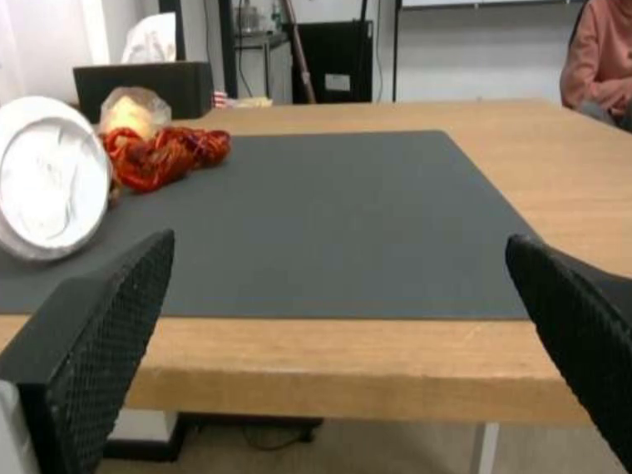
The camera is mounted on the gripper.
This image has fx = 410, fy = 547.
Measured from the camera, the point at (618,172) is 15.3 inches away.
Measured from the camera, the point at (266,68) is 73.8 inches away.
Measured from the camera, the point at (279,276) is 10.1 inches away.
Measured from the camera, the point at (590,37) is 61.9 inches away.
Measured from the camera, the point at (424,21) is 104.9 inches away.
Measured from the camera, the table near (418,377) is 7.3 inches away.
